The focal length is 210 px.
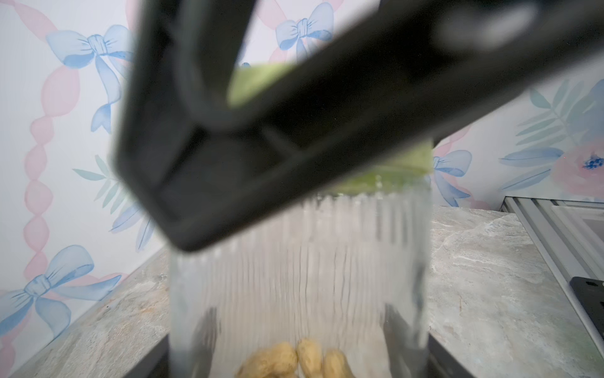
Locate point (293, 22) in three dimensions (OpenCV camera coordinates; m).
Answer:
(-0.010, -0.358, 0.474)

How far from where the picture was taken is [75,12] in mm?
365

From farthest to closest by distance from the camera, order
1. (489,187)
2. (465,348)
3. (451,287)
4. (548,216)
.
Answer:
(489,187) > (548,216) > (451,287) > (465,348)

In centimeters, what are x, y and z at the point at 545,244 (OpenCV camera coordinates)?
(42.2, 8.2, 35.9)

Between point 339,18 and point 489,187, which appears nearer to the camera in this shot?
point 339,18

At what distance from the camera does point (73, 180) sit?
0.38 metres

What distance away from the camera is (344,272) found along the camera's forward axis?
0.06m

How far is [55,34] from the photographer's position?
34.7cm

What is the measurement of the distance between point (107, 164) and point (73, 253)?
163mm

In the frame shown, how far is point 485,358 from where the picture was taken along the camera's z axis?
24.6 cm

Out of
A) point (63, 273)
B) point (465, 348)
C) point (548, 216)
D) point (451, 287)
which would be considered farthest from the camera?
point (548, 216)

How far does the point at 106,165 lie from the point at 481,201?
815 mm

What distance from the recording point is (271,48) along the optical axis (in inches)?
20.47

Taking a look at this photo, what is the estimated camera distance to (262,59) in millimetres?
541

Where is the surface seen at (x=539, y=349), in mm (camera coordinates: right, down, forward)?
(283, 171, 247)

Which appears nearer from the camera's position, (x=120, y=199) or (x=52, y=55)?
(x=52, y=55)

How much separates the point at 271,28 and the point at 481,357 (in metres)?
0.66

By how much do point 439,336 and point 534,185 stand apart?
1.314 ft

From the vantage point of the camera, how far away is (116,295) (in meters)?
0.40

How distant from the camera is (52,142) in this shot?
13.89 inches

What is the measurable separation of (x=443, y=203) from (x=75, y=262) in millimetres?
790

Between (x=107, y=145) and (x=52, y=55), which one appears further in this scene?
(x=107, y=145)

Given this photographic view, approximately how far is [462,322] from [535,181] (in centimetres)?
36.2
